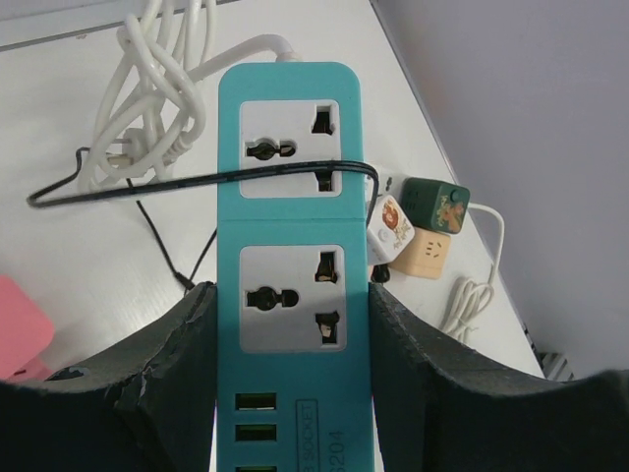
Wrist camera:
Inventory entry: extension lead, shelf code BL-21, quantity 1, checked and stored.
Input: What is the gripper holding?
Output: A power strip with sockets
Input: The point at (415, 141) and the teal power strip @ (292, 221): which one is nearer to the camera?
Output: The teal power strip @ (292, 221)
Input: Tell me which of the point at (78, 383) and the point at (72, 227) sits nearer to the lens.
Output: The point at (78, 383)
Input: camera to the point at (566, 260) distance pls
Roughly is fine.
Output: Around 0.68 metres
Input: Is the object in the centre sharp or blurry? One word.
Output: Sharp
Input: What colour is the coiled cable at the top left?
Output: The coiled cable at the top left is white.
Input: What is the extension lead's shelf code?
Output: The extension lead's shelf code is BL-21.
